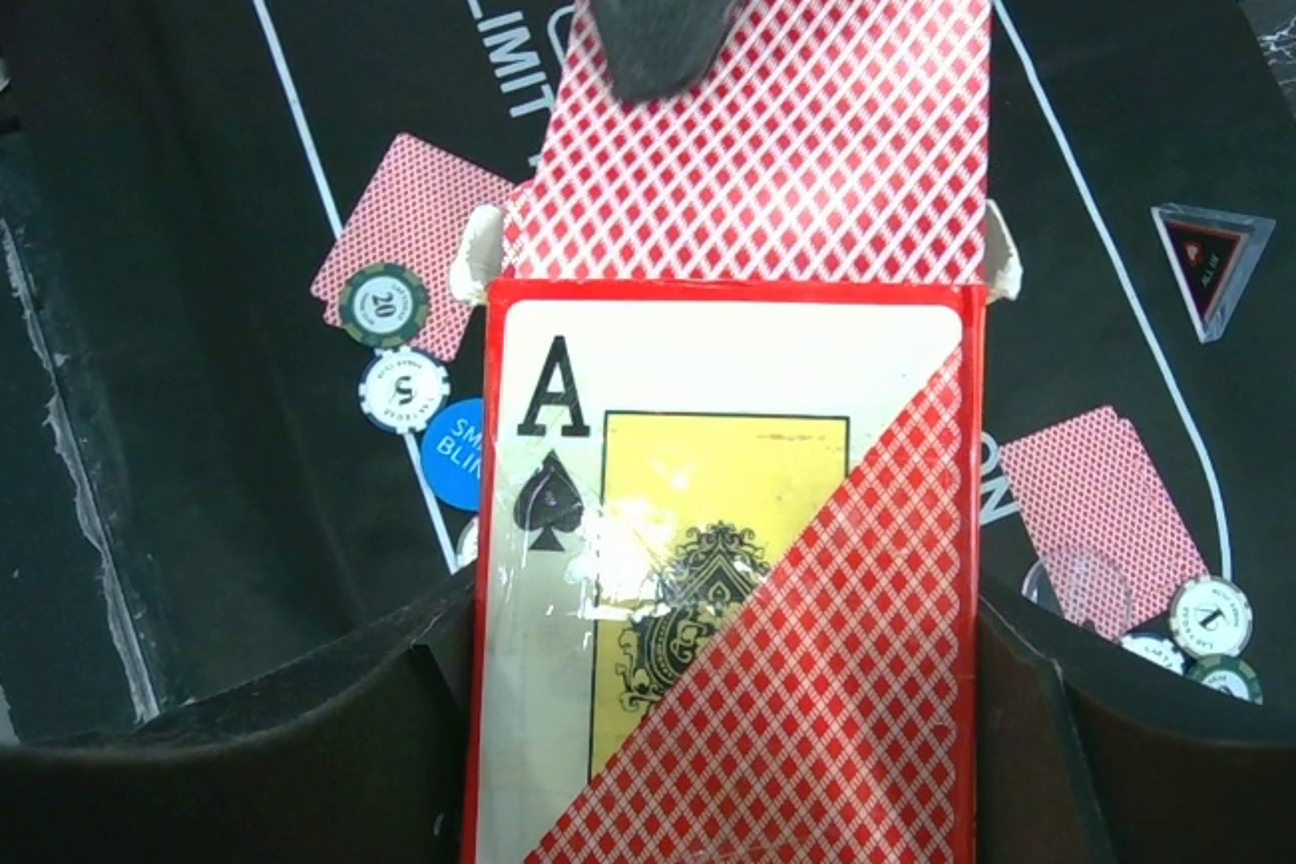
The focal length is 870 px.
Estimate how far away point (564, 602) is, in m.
0.11
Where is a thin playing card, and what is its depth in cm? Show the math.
Position in the image: (1105, 528)
Edge pixels: (1052, 426), (1148, 618)
Size in pixels = √((1148 - 1052)² + (618 - 426)²) = 215 px
Physical size ≈ 9.9 cm
Distance from the camera = focal length · physical size / size in pixels = 870 · 9.9 / 215 = 40.1 cm
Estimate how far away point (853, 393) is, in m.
0.11
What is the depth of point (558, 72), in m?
0.41
